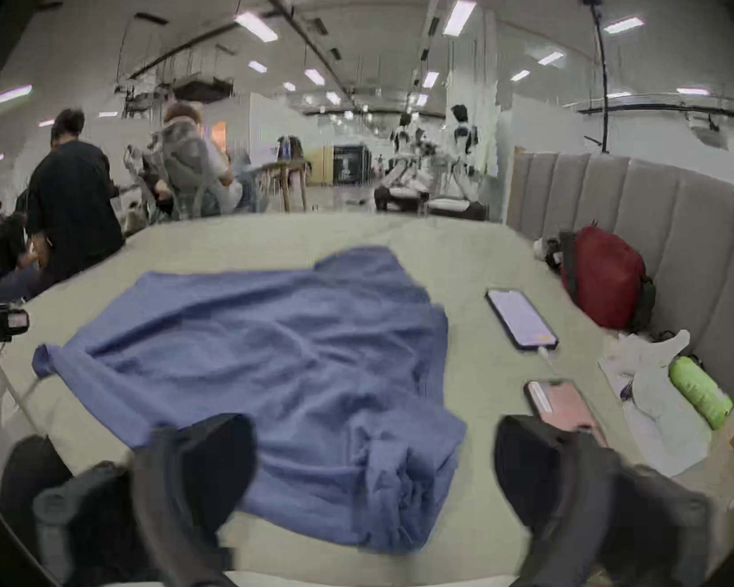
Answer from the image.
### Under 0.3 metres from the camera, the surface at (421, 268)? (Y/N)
N

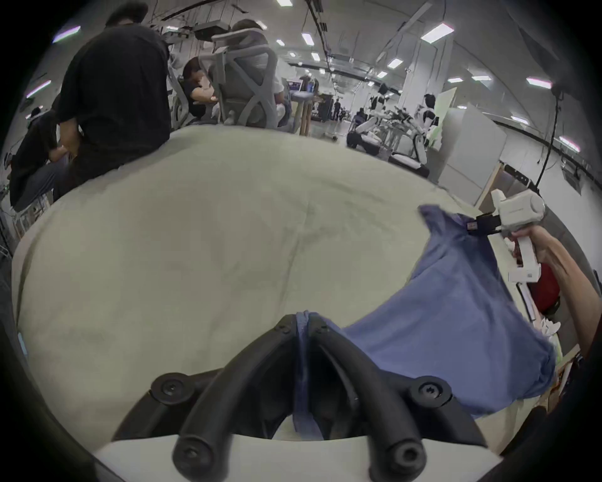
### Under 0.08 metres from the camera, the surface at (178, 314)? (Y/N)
N

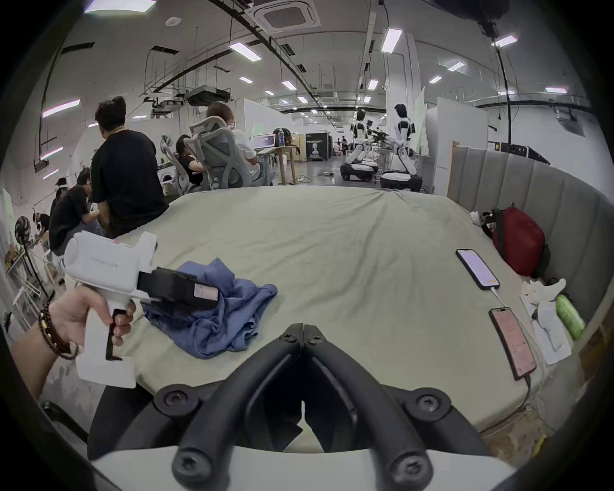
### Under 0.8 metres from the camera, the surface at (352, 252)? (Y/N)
Y

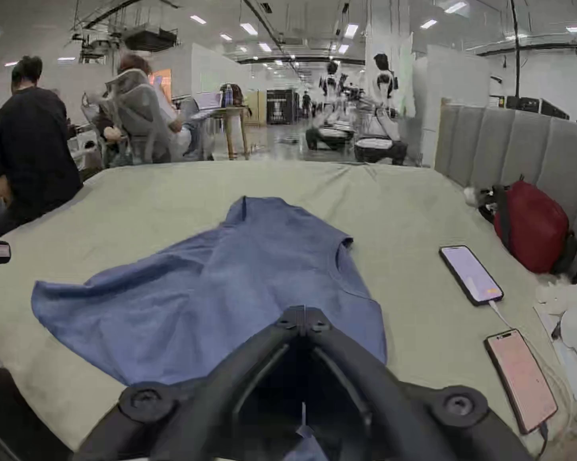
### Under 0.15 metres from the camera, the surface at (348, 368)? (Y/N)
Y

